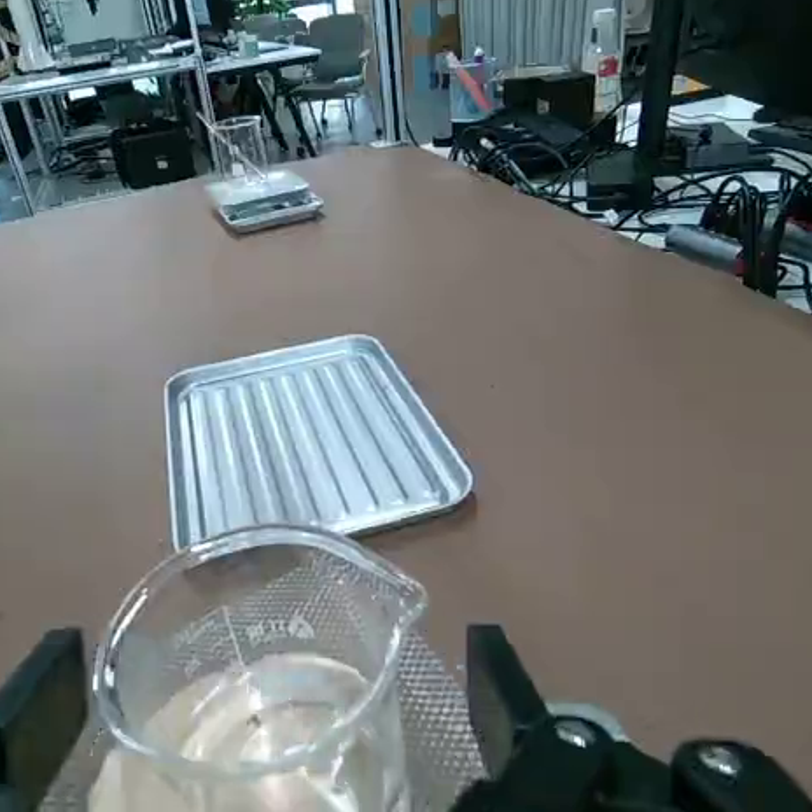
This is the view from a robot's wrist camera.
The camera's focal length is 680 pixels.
Input: what depth is the tray at x=314, y=434 at
A. 74.5 centimeters B. 51.9 centimeters
Output: B.
Input: left/right distance from the fingertips to the tray at x=314, y=434
Output: right 0.3 centimeters
